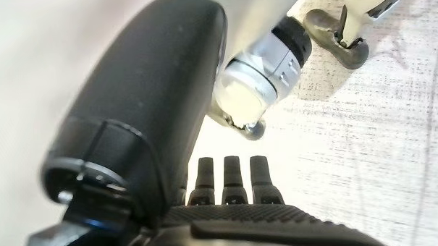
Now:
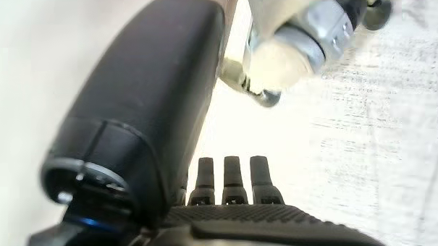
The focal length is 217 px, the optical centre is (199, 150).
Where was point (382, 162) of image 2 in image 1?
[367, 196]
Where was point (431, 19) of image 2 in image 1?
[405, 60]
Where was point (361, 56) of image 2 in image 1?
[340, 93]
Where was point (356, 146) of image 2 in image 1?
[340, 178]
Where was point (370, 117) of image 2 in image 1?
[352, 151]
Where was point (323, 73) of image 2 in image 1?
[305, 109]
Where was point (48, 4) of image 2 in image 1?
[38, 43]
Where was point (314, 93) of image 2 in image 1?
[297, 127]
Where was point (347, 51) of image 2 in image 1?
[326, 88]
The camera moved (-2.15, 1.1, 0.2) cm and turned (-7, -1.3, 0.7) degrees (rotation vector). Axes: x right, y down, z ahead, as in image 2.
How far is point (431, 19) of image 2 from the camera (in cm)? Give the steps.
Match in image 1: (405, 60)
Lens distortion: too large to triangulate
Estimated depth ≈ 49.3 cm
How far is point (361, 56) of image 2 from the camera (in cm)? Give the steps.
Match in image 1: (340, 93)
Lens distortion: small
Corrected for the turn = (340, 93) rotated by (7, 1.3, -0.7) degrees = (352, 61)
Shift in x = 352 − 361 = -9 px, too small to triangulate
Estimated depth ≈ 52.8 cm
